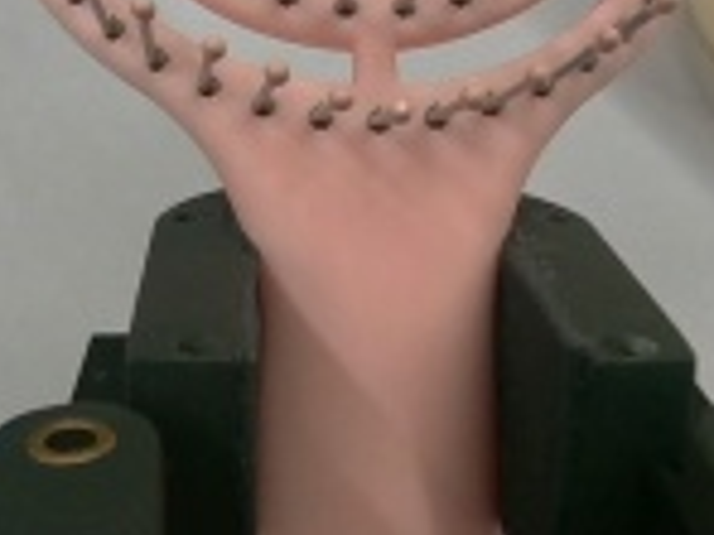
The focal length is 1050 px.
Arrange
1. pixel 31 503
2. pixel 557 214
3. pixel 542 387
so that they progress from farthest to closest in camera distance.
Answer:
pixel 557 214
pixel 542 387
pixel 31 503

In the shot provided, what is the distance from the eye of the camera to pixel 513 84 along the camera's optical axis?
9.8 centimetres

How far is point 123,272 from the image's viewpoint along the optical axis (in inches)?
7.96

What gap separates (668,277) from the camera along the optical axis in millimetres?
203

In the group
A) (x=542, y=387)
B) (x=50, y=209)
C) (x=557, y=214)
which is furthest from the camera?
(x=50, y=209)

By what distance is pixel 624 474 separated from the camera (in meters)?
0.082

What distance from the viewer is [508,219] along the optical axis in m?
0.102

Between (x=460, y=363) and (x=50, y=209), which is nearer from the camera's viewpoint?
(x=460, y=363)

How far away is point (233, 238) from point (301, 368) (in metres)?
0.014

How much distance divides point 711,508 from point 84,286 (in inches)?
5.88

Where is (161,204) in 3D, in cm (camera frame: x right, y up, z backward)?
(-4.0, 1.3, -21.3)

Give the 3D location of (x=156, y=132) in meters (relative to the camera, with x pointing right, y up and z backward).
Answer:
(-0.044, 0.029, -0.227)

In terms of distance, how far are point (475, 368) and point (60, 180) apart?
0.143 meters

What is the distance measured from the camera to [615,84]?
9.36 inches

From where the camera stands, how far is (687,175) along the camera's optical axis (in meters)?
0.220

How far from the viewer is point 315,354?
9.6cm

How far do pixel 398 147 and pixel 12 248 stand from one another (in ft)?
0.426

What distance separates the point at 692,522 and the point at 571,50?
45mm

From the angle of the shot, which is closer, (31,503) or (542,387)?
(31,503)

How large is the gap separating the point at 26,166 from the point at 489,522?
0.155 m

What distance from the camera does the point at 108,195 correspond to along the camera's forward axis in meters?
0.215

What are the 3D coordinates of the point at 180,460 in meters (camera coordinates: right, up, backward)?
(-0.013, -0.015, -0.079)

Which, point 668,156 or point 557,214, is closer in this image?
point 557,214
